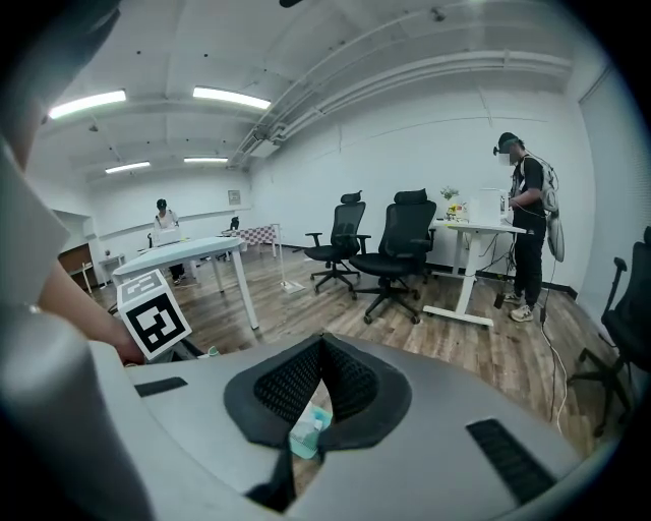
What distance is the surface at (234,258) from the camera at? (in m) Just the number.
0.98

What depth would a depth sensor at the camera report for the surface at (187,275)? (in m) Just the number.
2.63

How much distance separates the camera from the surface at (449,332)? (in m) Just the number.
0.87

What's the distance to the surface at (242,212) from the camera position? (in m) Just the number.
5.14

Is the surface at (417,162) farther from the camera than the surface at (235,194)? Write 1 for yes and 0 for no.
0

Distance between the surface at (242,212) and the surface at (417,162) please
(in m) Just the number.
5.47

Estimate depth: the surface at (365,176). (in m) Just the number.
2.37

